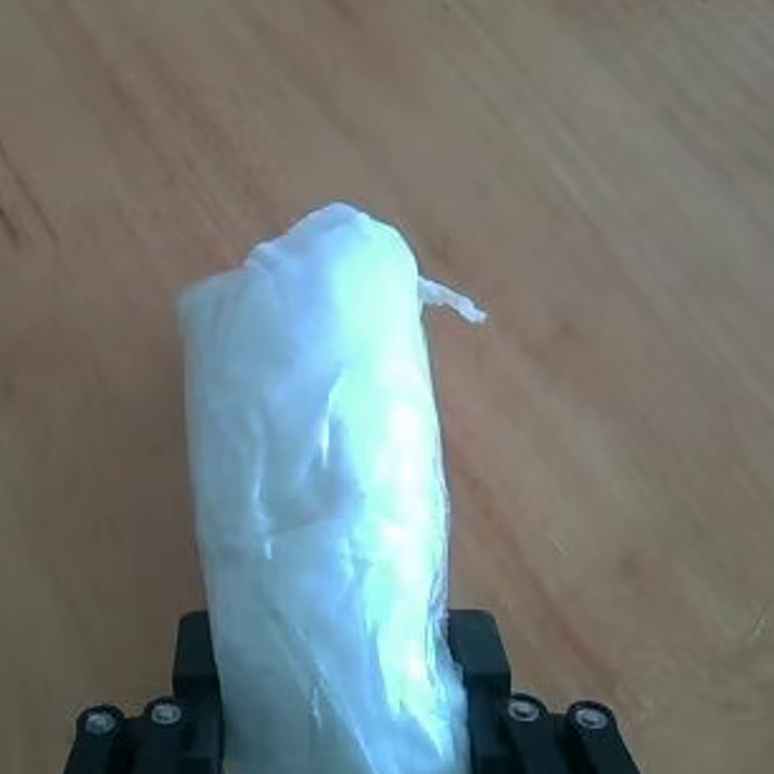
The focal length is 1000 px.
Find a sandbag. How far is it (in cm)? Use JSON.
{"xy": [327, 484], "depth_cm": 15.5}
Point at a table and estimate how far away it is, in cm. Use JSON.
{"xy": [744, 130], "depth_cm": 23.2}
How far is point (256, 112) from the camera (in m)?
0.248
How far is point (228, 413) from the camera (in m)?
0.166
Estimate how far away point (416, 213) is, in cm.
23.1
